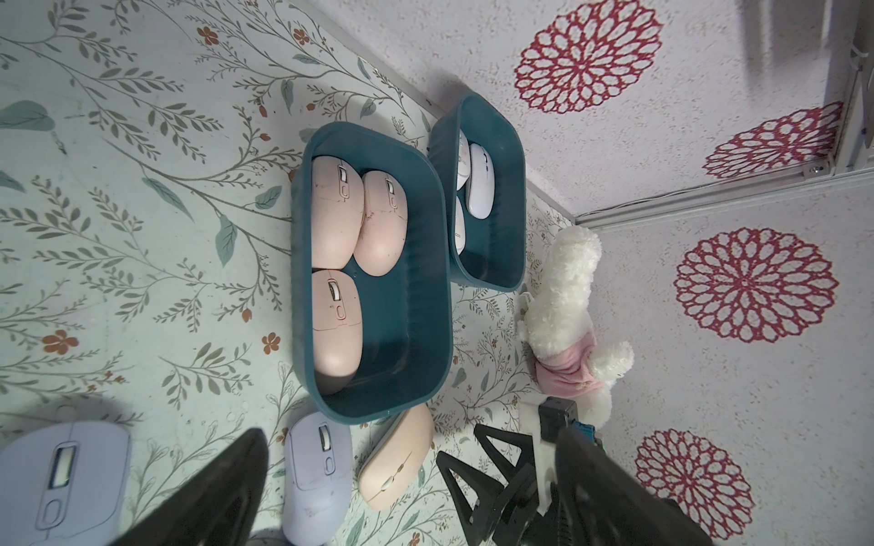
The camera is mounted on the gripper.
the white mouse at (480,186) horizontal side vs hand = right
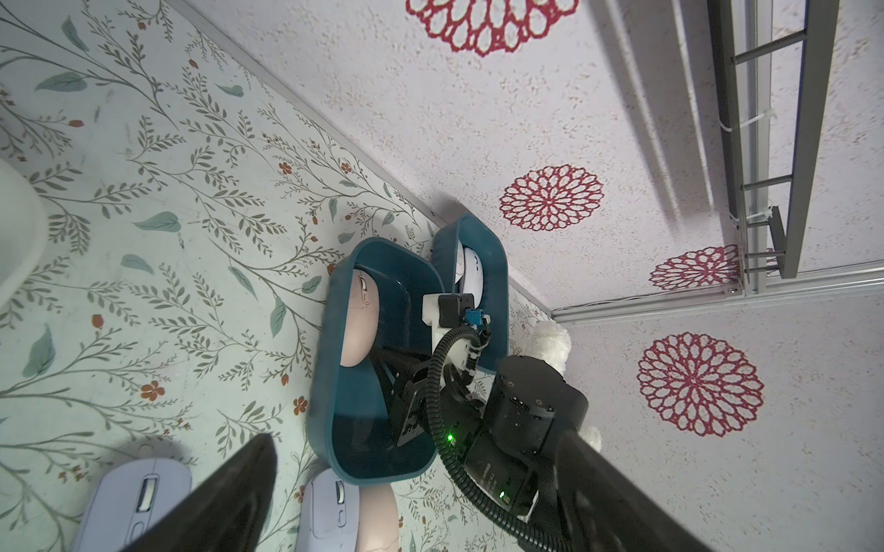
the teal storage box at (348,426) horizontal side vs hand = left
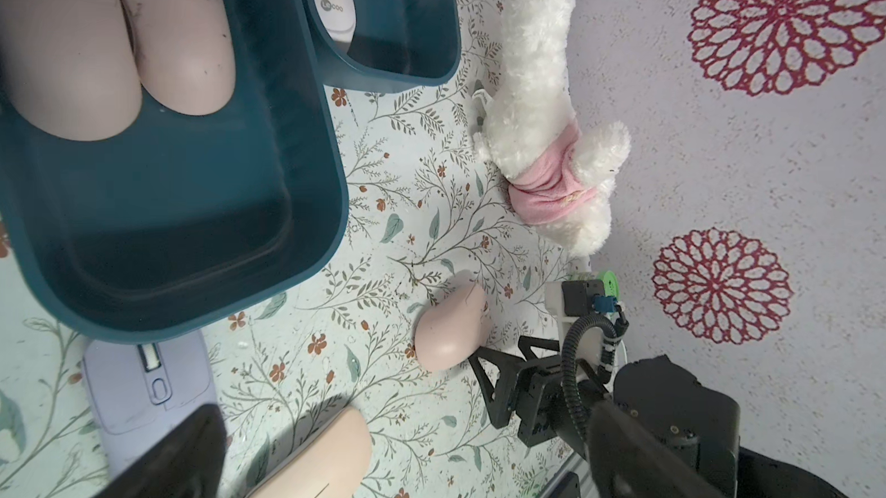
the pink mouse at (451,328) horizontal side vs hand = right
